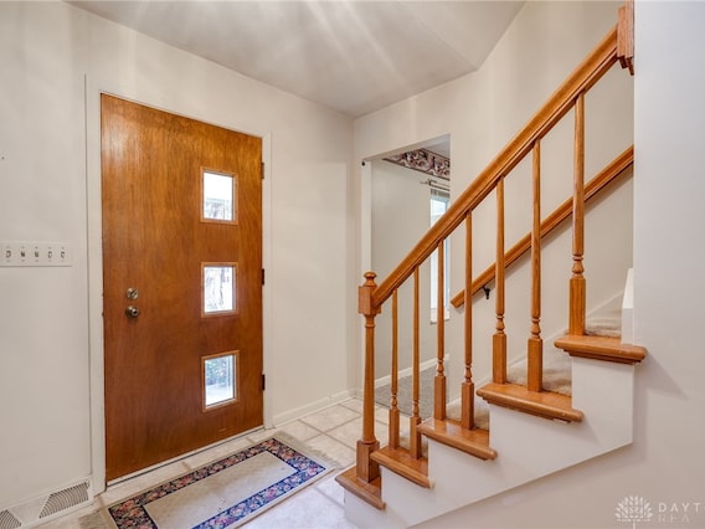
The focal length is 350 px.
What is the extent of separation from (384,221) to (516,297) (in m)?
1.73

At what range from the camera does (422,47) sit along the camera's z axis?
80.4 inches

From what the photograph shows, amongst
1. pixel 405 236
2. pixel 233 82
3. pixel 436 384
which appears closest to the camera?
pixel 436 384

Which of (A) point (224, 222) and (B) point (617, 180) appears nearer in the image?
(B) point (617, 180)

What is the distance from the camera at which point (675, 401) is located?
0.80 metres

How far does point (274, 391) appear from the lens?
8.22 feet

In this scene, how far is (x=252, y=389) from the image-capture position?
2.40 metres

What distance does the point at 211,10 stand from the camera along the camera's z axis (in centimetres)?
174

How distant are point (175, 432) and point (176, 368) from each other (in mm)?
374

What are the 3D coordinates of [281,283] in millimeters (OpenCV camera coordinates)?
(-515, 139, 2539)

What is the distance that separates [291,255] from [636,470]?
2160 mm

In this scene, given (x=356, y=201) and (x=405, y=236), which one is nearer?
(x=356, y=201)

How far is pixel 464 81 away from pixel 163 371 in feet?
8.56

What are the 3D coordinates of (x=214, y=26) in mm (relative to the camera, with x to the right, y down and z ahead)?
(-730, -1255, 1859)

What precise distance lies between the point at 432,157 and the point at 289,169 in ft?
6.51

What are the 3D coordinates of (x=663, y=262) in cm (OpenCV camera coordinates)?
(73, 0, 81)

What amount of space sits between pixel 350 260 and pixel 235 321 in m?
1.11

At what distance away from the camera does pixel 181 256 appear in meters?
2.07

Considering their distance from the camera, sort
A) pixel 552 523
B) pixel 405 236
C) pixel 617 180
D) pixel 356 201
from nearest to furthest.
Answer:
pixel 552 523 < pixel 617 180 < pixel 356 201 < pixel 405 236

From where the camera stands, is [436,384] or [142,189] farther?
[142,189]

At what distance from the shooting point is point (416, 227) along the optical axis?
3873 millimetres

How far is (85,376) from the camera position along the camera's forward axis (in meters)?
1.76

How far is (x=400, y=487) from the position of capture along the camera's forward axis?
135 centimetres
